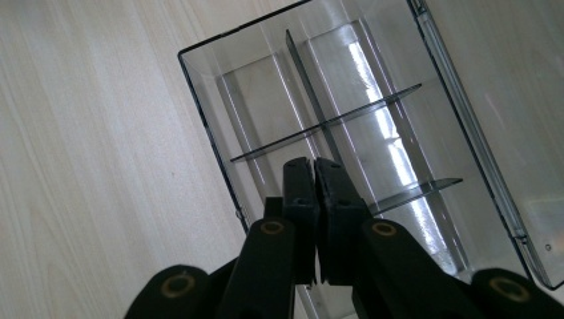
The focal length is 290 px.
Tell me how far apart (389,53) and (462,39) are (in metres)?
0.049

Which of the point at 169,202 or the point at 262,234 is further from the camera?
the point at 169,202

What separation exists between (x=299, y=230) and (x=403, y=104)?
0.145 metres

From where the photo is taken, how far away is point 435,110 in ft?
0.616

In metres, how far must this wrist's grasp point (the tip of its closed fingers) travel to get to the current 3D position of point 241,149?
0.090

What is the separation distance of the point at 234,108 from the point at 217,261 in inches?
4.05

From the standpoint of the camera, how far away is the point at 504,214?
5.66 inches

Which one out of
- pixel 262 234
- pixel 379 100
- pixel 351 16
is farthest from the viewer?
pixel 351 16

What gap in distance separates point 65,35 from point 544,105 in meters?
0.327

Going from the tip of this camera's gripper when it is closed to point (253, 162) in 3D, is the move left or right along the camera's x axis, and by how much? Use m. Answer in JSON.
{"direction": "left", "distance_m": 0.027}

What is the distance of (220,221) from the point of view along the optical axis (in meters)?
0.193

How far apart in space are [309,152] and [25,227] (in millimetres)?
202

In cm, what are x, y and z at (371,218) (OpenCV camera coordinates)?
(2.4, 1.5, 7.6)

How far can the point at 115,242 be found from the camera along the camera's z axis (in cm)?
19.6

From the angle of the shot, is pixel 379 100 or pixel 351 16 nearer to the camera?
pixel 379 100

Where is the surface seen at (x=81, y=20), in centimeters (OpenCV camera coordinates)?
(-14.0, -9.8, 20.1)

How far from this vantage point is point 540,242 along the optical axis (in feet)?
0.605

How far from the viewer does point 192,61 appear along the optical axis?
0.160 m

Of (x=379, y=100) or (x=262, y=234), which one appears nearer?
(x=262, y=234)

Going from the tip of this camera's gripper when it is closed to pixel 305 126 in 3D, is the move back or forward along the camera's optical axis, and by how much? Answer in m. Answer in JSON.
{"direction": "forward", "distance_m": 0.079}

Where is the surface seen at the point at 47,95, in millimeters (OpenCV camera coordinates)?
(-164, -46, 201)

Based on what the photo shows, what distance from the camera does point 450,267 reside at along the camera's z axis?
0.186m

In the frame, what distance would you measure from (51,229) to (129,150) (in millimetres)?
77

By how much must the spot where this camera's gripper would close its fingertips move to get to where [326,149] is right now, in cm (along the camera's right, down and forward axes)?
(2.1, -1.5, 7.8)

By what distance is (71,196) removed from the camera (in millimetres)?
198

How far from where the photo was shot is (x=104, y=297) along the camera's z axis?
195 millimetres

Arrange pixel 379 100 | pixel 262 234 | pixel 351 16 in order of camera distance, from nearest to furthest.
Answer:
pixel 262 234 < pixel 379 100 < pixel 351 16
